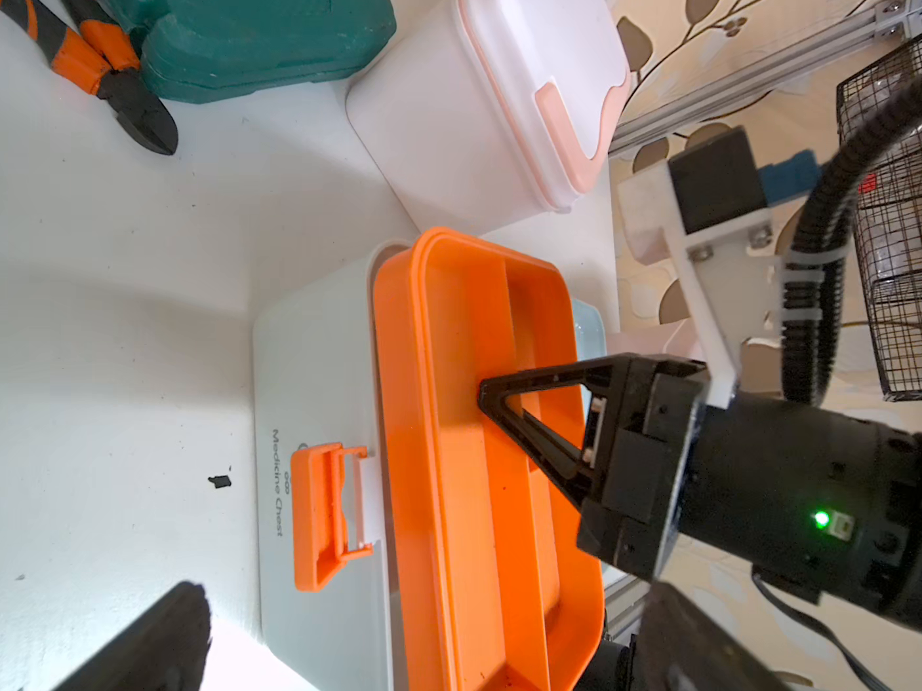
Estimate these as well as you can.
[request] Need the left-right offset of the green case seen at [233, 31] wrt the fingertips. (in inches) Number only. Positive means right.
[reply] -4.1
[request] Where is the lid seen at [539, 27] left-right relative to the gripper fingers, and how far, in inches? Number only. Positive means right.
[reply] 2.8
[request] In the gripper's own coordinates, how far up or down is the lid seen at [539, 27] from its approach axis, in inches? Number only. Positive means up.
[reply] 5.4
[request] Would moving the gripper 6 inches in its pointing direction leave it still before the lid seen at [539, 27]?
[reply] Yes
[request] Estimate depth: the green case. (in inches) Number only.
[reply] 9.3
